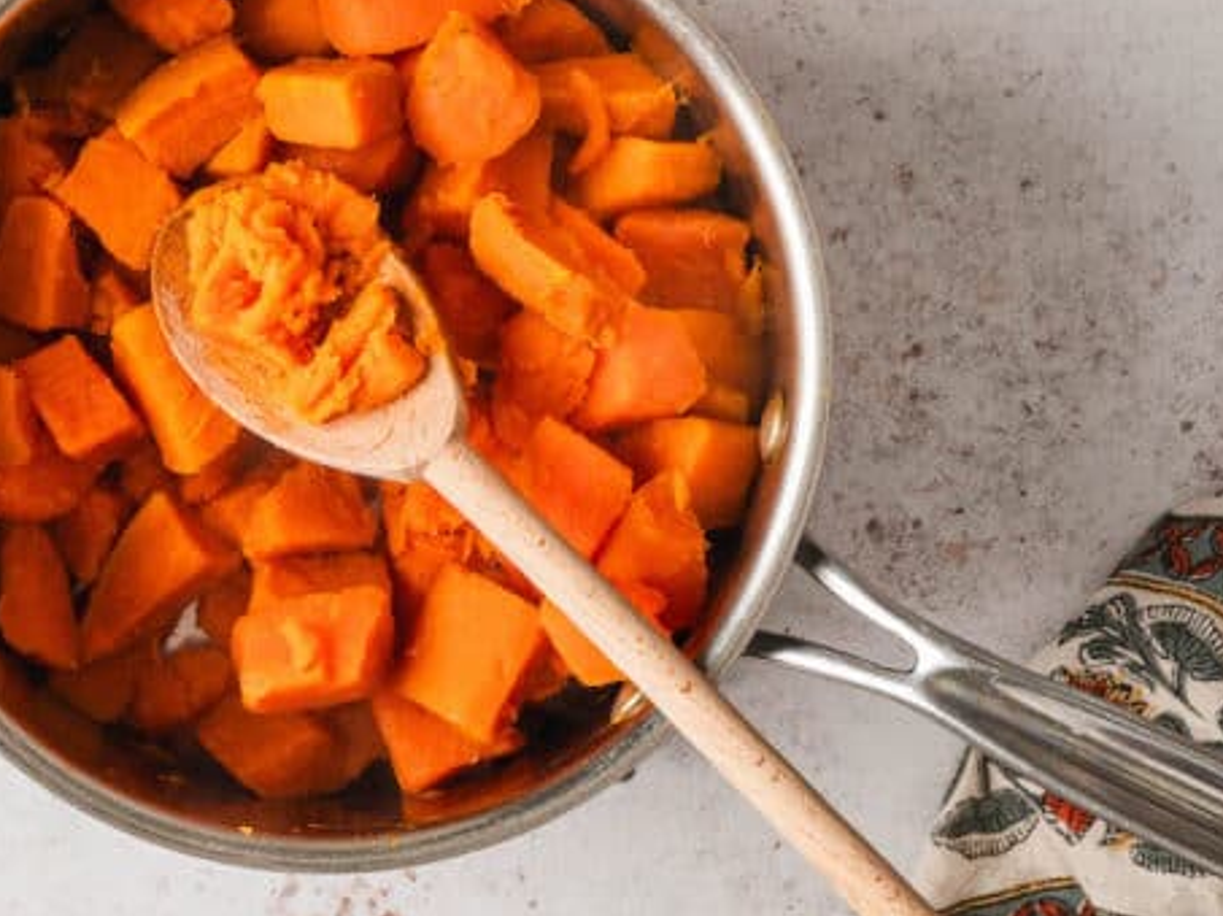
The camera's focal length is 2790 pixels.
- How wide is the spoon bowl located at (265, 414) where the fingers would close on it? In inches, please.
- 1.8 inches or so.
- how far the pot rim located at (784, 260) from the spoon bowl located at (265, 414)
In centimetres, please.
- Estimated: 11.0 centimetres.
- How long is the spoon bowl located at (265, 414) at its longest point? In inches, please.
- 2.7 inches, roughly.
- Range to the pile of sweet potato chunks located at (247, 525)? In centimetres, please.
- The pile of sweet potato chunks located at (247, 525) sits about 58.6 centimetres away.
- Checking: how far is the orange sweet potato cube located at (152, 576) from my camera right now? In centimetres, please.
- Looks like 58.6 centimetres.
